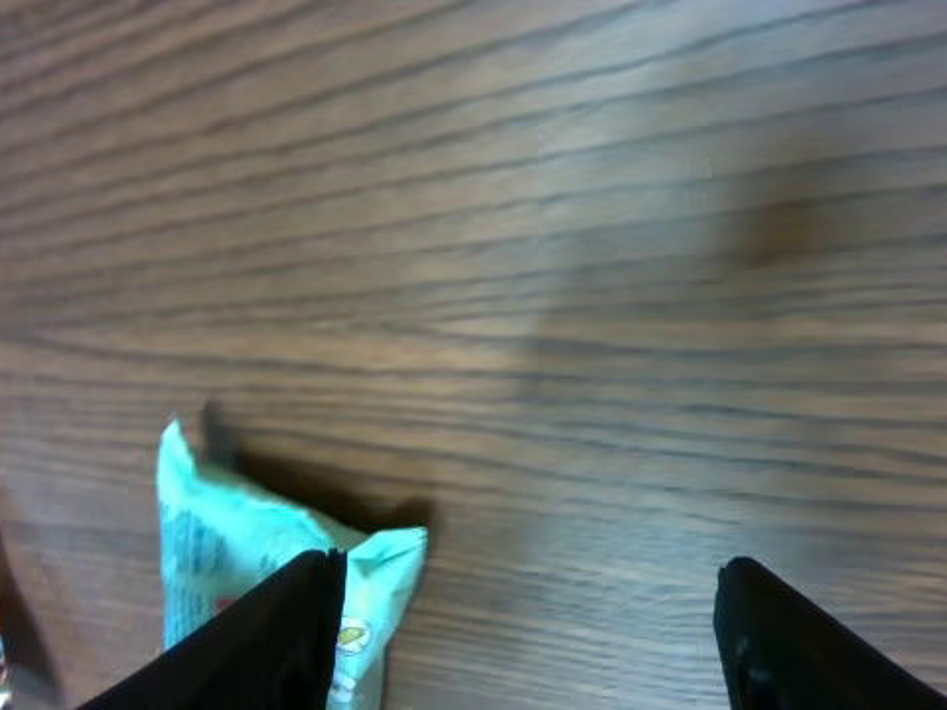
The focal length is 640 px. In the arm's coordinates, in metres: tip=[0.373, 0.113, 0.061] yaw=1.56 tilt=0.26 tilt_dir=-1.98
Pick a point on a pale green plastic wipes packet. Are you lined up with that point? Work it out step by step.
Pale green plastic wipes packet: at (237, 531)
Going straight down, the gripper lands at: (600, 407)
Gap right in the picture ≈ -0.092 m
Gap up in the picture ≈ -0.036 m
Picture right, in the arm's axes = (cos(yaw), sin(yaw)) = (cos(1.56), sin(1.56)) = (0.011, 1.000)
Picture up, in the arm's axes = (-sin(yaw), cos(yaw)) = (-1.000, 0.011)
Move = gap right * picture right + gap up * picture up = -0.092 * (0.011, 1.000) + (-0.036) * (-1.000, 0.011) = (0.035, -0.092) m
Goal = tip + move = (0.373, 0.113) + (0.035, -0.092) = (0.408, 0.021) m
Length of the move = sqrt(0.035^2 + (-0.092)^2) = 0.098 m
Lined up (within 0.02 m)? 0.098 >= 0.02, so no
